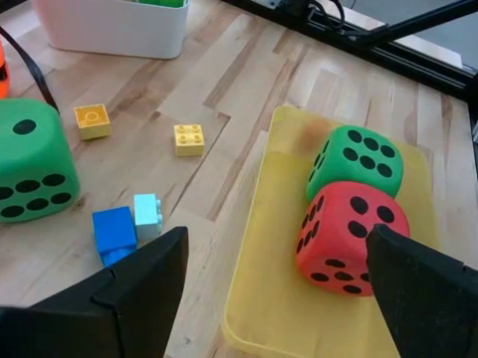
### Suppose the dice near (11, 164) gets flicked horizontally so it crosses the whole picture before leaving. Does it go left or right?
Right

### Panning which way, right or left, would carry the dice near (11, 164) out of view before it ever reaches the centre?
Right

